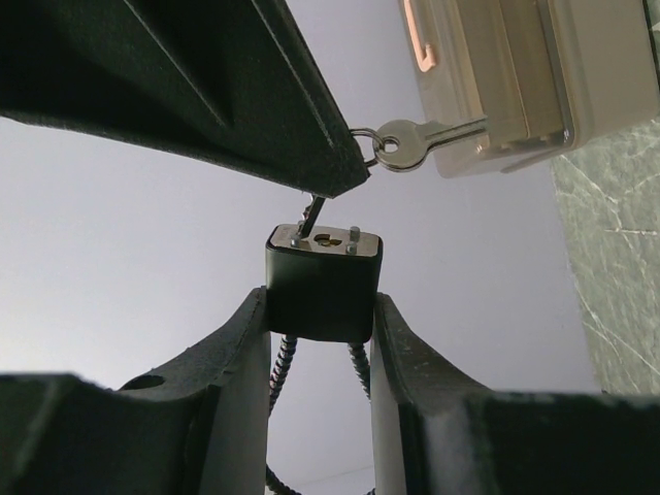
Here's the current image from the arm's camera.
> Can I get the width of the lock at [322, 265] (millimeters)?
~32 millimeters
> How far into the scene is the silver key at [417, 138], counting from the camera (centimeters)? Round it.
~12 centimeters
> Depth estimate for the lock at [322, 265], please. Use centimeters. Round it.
~13 centimeters
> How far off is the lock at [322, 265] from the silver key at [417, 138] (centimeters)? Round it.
~4 centimeters
